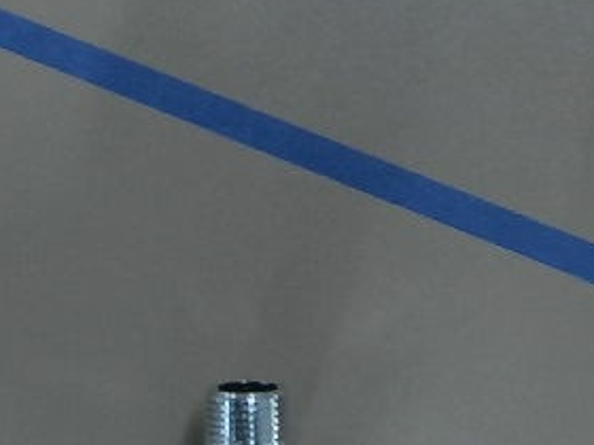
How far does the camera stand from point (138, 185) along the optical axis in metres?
0.266

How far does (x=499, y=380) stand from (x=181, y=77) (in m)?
0.119

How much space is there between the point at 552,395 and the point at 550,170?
0.061 meters

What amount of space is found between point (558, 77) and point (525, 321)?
0.066 metres

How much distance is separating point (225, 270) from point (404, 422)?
0.209ft

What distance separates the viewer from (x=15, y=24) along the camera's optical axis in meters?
0.262

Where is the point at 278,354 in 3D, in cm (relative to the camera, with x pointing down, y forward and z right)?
(3.6, 26.9, -0.5)

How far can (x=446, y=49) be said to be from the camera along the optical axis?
0.861ft

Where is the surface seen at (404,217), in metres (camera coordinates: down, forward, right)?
(-0.002, 0.266, 0.029)

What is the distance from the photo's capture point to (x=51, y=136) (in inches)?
10.41

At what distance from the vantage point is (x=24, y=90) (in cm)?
26.3

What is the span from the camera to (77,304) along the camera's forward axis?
10.56 inches

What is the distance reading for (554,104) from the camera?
26.3cm

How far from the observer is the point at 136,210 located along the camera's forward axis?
0.266 m

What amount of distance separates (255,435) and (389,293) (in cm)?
5.7

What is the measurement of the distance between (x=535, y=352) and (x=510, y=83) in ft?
0.239

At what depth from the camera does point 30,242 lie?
267 millimetres

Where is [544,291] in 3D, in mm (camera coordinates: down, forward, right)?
(18, 268, 66)
